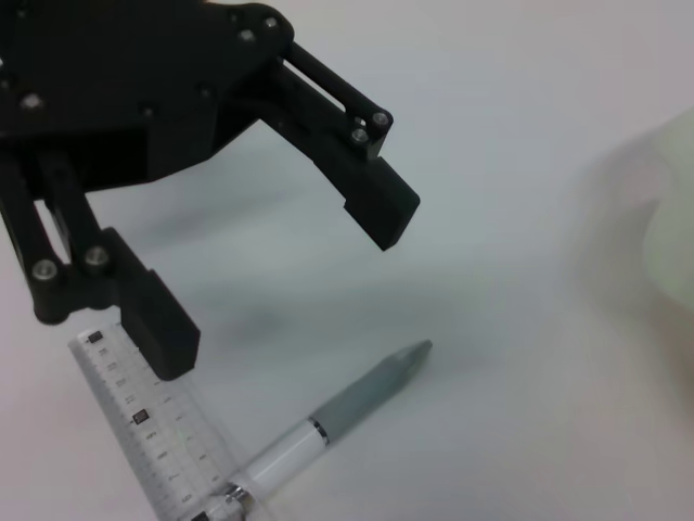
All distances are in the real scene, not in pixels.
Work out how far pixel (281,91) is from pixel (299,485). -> 129 millimetres
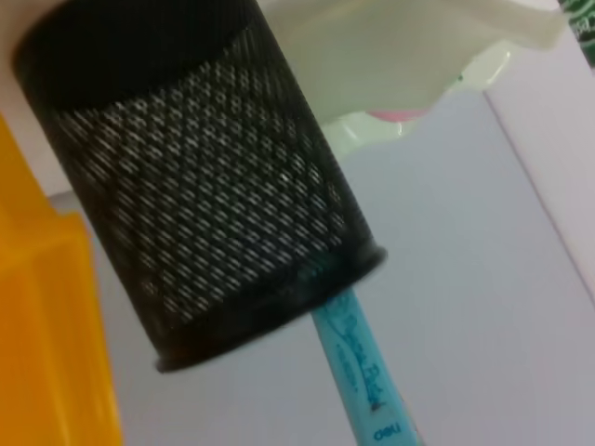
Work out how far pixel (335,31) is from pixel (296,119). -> 103 millimetres
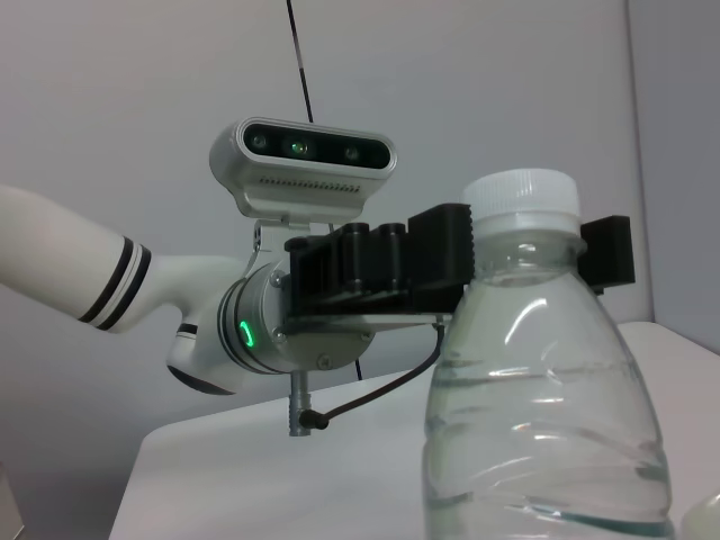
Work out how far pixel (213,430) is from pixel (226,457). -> 69 millimetres
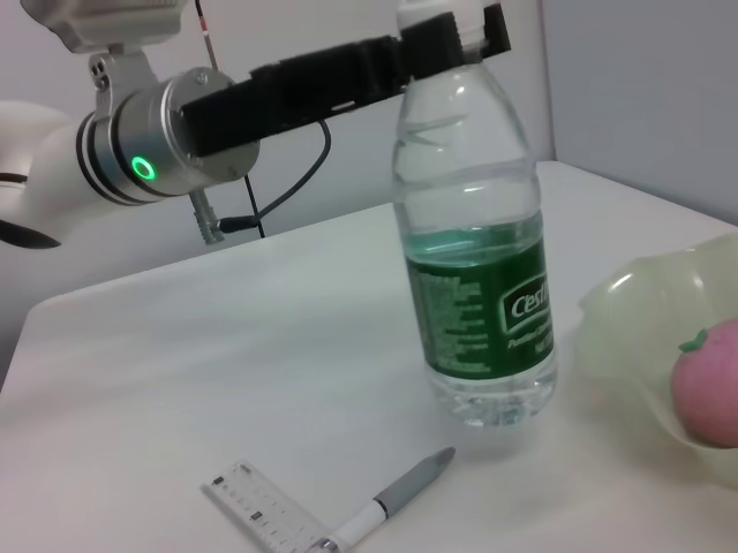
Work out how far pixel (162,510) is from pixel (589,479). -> 229 millimetres
